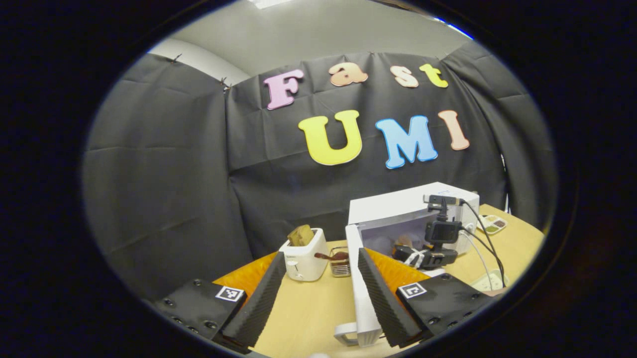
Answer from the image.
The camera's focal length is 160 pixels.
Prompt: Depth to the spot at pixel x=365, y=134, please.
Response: about 832 mm

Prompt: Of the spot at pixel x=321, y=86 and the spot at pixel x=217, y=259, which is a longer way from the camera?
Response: the spot at pixel x=321, y=86

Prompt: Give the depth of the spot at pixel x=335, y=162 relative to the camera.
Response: about 843 mm

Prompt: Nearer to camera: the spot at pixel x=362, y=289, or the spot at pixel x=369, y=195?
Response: the spot at pixel x=362, y=289

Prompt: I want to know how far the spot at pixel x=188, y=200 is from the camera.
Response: about 574 mm

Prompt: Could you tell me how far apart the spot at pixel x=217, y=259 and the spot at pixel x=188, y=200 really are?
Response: about 373 mm

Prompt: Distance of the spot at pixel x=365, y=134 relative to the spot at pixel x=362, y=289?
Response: about 835 mm

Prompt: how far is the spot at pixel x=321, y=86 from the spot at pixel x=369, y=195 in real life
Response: about 849 mm

